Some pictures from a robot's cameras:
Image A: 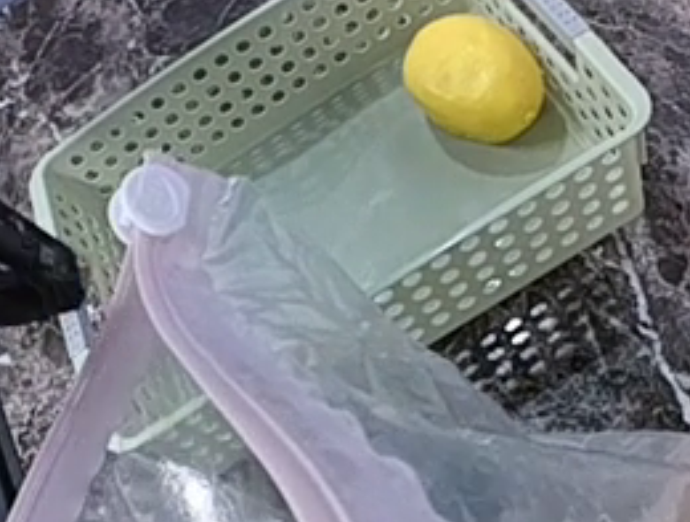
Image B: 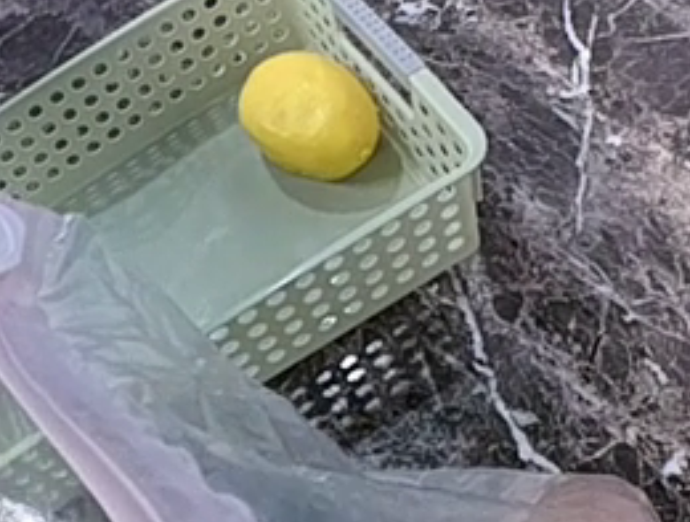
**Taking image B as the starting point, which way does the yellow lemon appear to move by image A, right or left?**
right

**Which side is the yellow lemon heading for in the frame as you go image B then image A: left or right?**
right

